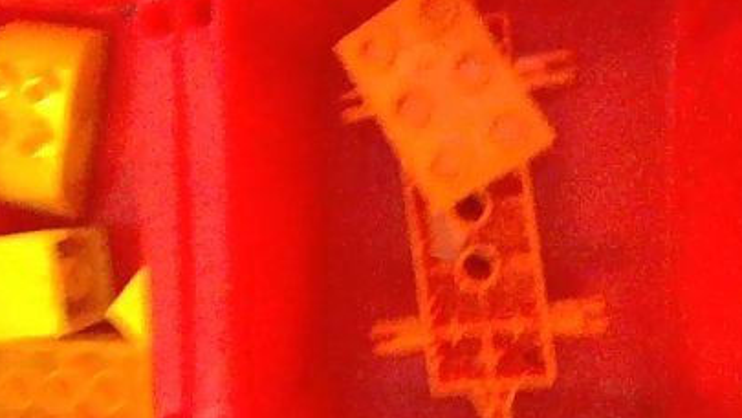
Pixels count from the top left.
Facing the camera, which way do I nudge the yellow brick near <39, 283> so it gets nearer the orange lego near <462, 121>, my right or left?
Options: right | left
left
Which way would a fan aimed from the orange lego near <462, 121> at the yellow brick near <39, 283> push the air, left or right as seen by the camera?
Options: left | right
left
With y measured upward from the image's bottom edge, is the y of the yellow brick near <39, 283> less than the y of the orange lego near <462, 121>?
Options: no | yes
yes
